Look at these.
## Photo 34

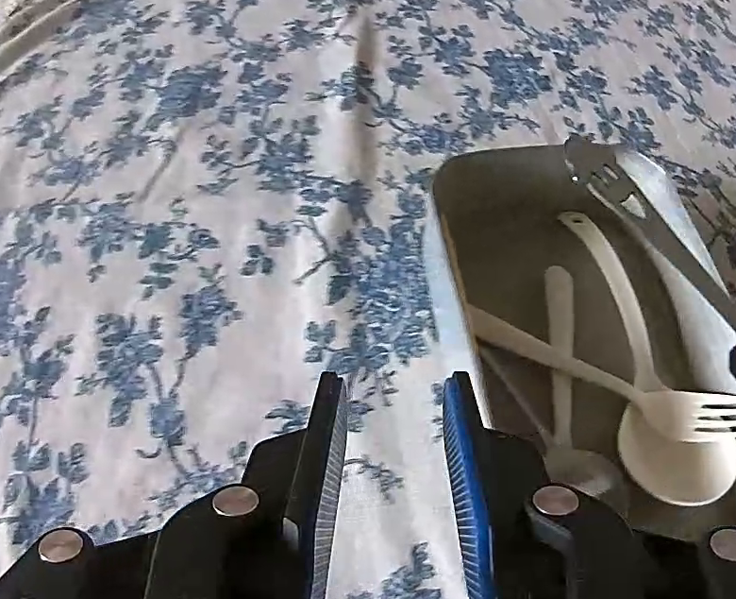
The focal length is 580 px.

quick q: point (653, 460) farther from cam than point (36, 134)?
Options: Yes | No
No

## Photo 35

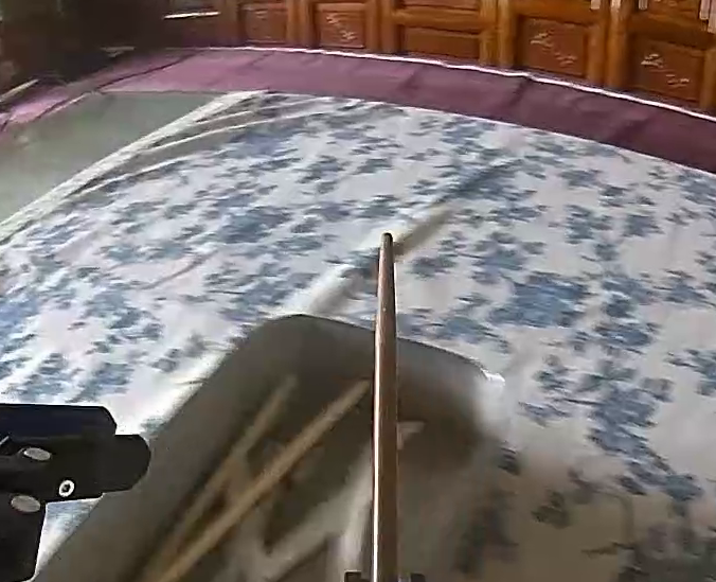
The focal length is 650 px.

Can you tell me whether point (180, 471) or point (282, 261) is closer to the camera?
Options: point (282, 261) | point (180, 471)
point (180, 471)

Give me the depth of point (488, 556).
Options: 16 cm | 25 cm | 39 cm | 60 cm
25 cm

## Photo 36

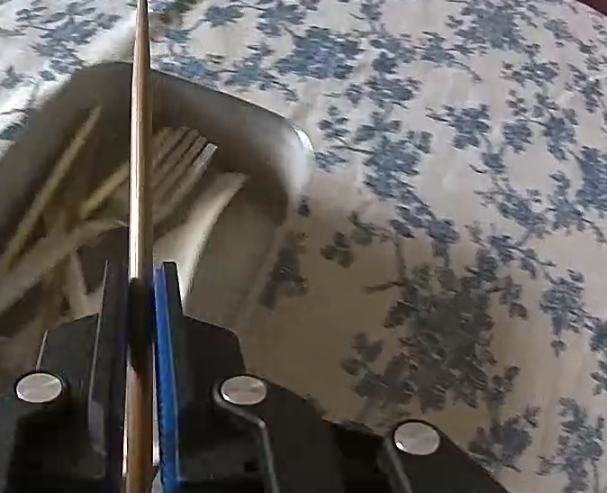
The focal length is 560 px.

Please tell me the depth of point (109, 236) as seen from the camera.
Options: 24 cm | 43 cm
24 cm

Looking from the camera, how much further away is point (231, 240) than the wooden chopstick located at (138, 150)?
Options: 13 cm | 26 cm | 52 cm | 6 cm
13 cm

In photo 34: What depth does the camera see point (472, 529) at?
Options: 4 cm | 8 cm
8 cm

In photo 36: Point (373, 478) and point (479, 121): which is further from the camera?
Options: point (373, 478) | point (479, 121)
point (479, 121)

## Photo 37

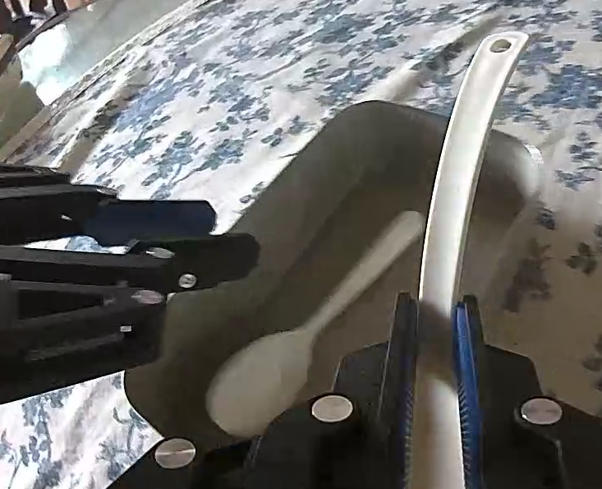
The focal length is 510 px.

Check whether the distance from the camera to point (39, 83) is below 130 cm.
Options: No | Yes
Yes

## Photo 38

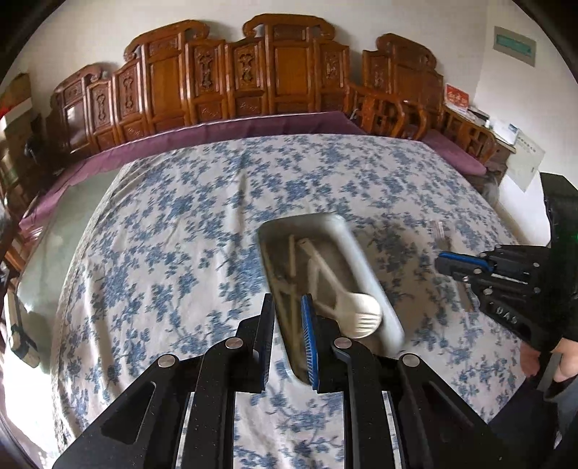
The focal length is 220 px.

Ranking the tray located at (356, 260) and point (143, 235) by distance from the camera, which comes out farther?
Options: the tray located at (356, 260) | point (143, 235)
point (143, 235)

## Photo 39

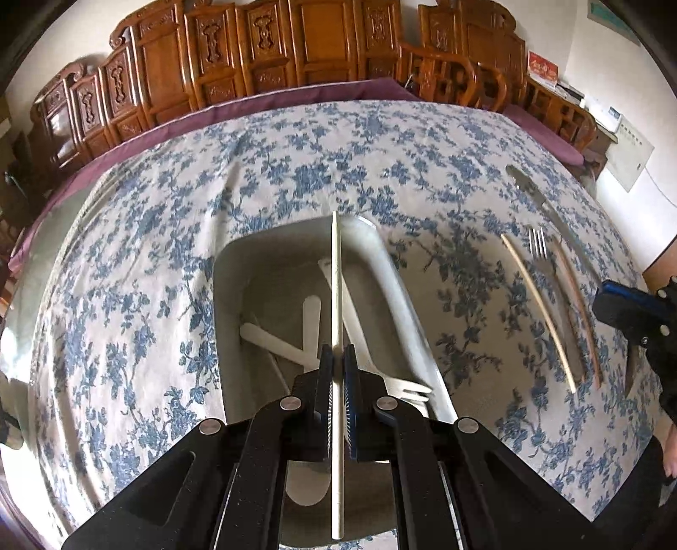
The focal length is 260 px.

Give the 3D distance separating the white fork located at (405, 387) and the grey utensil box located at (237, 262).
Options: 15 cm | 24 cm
15 cm

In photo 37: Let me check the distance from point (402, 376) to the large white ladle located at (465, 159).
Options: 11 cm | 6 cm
6 cm

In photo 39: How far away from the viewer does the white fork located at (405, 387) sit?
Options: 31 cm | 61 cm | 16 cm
16 cm

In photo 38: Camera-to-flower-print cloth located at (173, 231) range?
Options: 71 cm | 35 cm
35 cm

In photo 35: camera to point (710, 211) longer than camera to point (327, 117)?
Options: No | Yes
No

